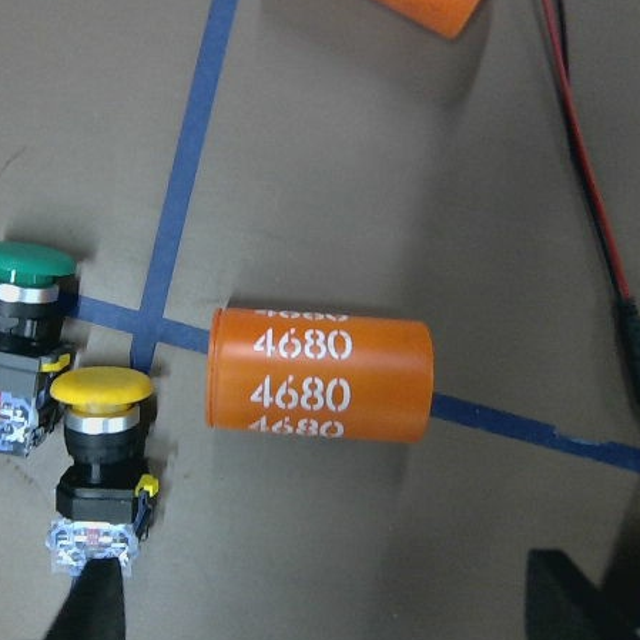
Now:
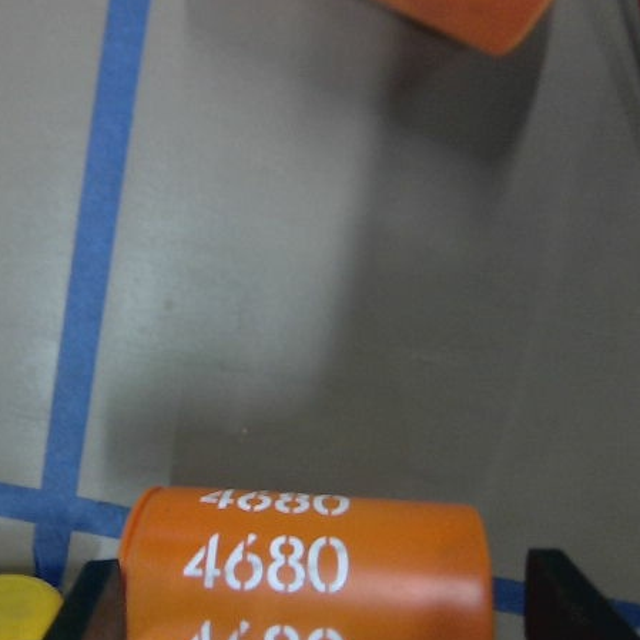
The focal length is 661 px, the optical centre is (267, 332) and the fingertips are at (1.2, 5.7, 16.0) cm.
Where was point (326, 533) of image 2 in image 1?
[337, 329]
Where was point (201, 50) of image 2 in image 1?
[268, 28]
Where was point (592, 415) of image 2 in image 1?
[508, 283]
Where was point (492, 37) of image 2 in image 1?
[446, 26]
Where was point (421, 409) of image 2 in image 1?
[395, 271]
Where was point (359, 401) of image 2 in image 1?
[355, 263]
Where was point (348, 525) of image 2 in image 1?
[349, 325]
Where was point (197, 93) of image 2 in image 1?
[264, 54]
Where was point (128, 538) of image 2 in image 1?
[215, 328]
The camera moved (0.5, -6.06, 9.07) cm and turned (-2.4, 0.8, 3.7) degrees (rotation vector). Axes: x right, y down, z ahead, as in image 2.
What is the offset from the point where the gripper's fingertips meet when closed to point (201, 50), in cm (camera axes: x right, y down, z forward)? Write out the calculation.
In image 1: (268, 28)
Lens distortion: small
With the camera's turn undone = (268, 28) rotated by (2.4, -0.8, -3.7) degrees = (238, -5)
Disparity in y = -5 - 50 = -55 px
Pixels from centre = -5 - 332 = -337 px
Depth = (focal length × move down - pixels from centre × move ahead) / disparity = (661 × (-6.06) - (-337) × 9.07) / (-55) = (-4005.66 - (-3056.59)) / (-55) = -949.07 / (-55) = 17.3 cm
Right of the camera = (x - centre x) × depth / focal length = (201 - 267) × 17.3 / 661 = -1.7 cm
Down from the camera = (y - centre y) × depth / focal length = (50 - 332) × 17.3 / 661 = -7.4 cm
From the fingertips = (right, down, depth) - fingertips = (-1.7, -7.4, 17.3) - (1.2, 5.7, 16.0) = (-2.9, -13.1, 1.3) cm
If I closed now, would that point be between the fingertips? no
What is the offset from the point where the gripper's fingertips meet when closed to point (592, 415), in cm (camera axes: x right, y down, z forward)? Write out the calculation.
In image 1: (508, 283)
Lens distortion: small
With the camera's turn undone = (508, 283) rotated by (2.4, -0.8, -3.7) degrees = (494, 240)
Disparity in y = 240 - 415 = -175 px
Pixels from centre = 240 - 332 = -92 px
Depth = (focal length × move down - pixels from centre × move ahead) / disparity = (661 × (-6.06) - (-92) × 9.07) / (-175) = (-4005.66 - (-834.44)) / (-175) = -3171.22 / (-175) = 18.1 cm
Right of the camera = (x - centre x) × depth / focal length = (592 - 267) × 18.1 / 661 = 8.9 cm
Down from the camera = (y - centre y) × depth / focal length = (415 - 332) × 18.1 / 661 = 2.3 cm
From the fingertips = (right, down, depth) - fingertips = (8.9, 2.3, 18.1) - (1.2, 5.7, 16.0) = (7.7, -3.4, 2.1) cm
If I closed now, would that point be between the fingertips? no
